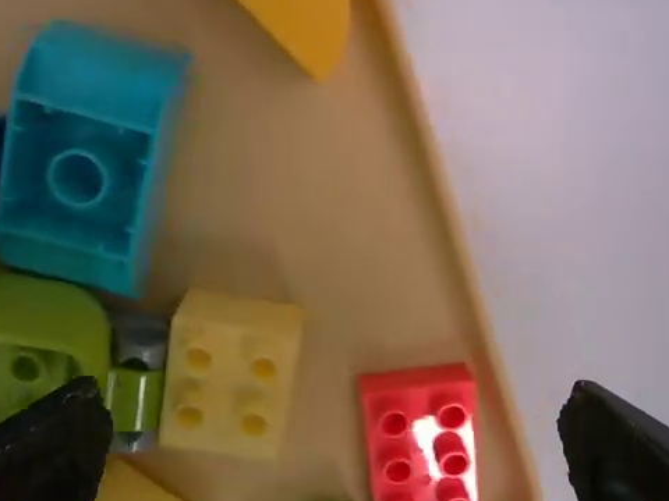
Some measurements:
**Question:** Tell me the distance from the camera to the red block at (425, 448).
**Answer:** 0.158 m.

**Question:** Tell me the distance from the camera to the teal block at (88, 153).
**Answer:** 0.119 m.

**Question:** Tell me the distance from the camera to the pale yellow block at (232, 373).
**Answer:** 0.138 m.

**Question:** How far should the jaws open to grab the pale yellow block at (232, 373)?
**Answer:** 0.032 m.

